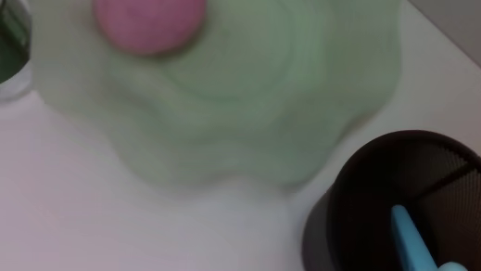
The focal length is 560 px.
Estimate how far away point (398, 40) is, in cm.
33.3
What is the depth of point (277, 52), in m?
0.37
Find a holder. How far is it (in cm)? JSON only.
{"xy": [418, 208], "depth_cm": 30.5}
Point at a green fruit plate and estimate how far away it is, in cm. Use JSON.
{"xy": [306, 4], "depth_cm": 38.1}
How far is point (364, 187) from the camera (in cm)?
31.0
